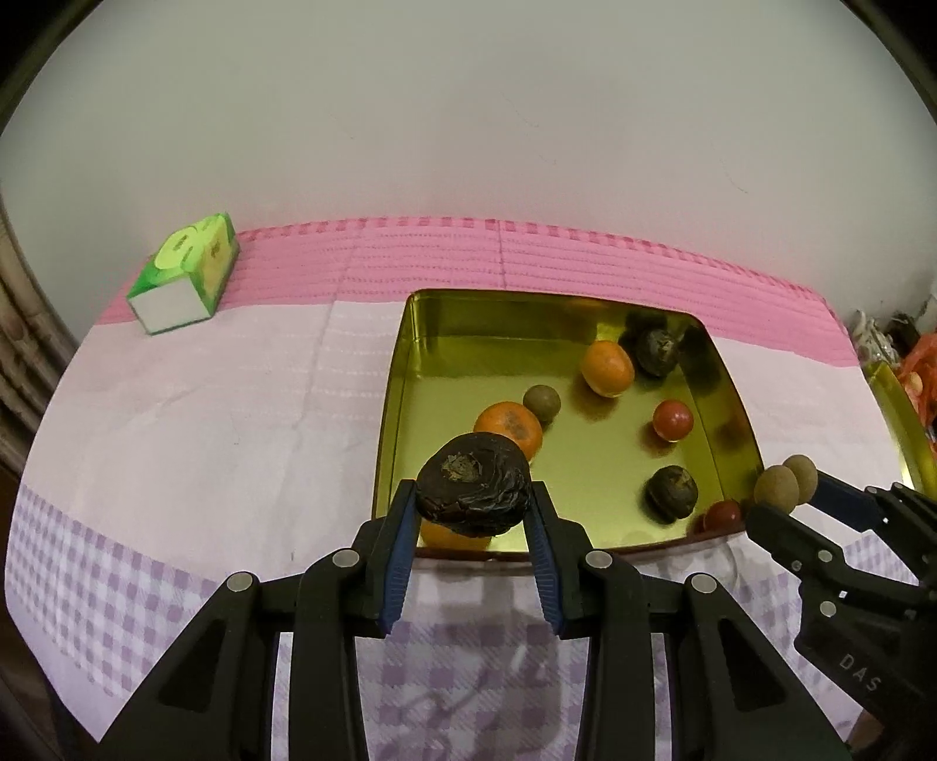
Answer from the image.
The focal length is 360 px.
the gold tray at (404, 328) is the destination; in depth from the camera, the dark wrinkled fruit at (475, 493) goes farther
Looking at the image, the dark wrinkled fruit at (475, 493) is positioned relative to the gold tray at (404, 328) in this vertical direction: down.
